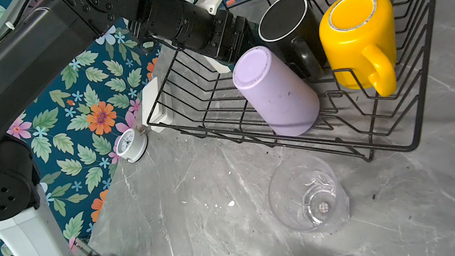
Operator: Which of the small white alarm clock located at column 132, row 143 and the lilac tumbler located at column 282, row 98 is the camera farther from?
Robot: small white alarm clock
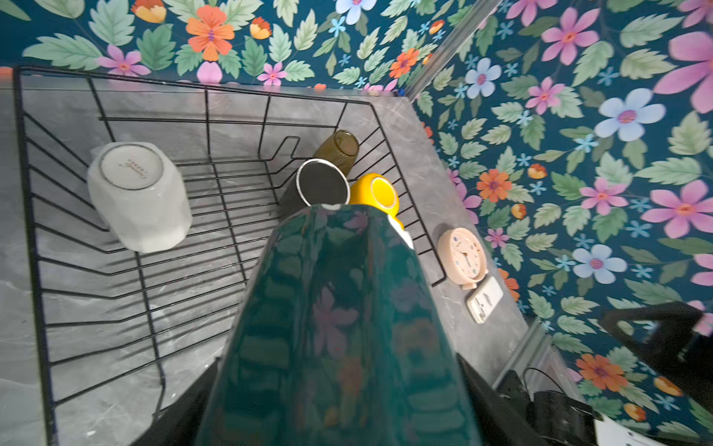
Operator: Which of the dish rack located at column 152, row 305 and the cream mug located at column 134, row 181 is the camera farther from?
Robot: dish rack
